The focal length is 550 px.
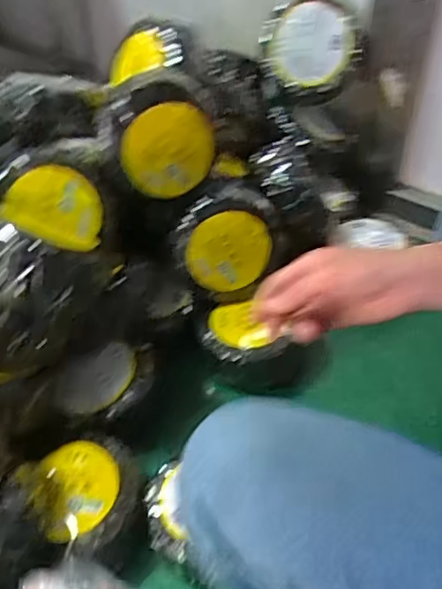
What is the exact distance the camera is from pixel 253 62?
1.16m

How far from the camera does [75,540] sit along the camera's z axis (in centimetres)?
72.3

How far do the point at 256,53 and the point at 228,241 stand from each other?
1.454ft

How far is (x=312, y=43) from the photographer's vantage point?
1138 mm

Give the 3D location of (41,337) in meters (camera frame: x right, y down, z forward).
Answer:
(-0.262, 0.063, 0.810)

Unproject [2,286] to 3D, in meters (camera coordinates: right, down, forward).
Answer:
(-0.292, -0.010, 0.750)

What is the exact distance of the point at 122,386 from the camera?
908mm

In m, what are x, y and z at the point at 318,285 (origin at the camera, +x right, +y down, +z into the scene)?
(0.085, -0.007, 0.478)

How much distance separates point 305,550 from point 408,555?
0.07m

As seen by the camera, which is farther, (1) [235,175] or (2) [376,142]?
(2) [376,142]

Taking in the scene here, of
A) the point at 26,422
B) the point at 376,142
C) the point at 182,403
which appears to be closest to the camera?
the point at 26,422

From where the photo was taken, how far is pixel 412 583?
352mm

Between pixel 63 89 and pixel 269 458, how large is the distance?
874 mm

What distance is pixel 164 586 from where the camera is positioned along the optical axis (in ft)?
2.42

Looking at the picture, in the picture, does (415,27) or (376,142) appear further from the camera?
(376,142)

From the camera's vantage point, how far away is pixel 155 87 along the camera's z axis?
88.6cm

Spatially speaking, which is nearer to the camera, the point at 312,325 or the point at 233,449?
the point at 233,449

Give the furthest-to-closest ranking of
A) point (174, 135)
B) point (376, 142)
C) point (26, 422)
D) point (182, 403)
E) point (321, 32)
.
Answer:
point (376, 142) > point (321, 32) > point (182, 403) > point (174, 135) > point (26, 422)

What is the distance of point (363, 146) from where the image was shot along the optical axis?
1.33 meters

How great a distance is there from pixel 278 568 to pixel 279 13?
1.09m

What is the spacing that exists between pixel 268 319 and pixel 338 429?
0.428ft

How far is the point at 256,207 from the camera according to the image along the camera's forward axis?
1.00m

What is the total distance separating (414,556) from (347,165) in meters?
1.11
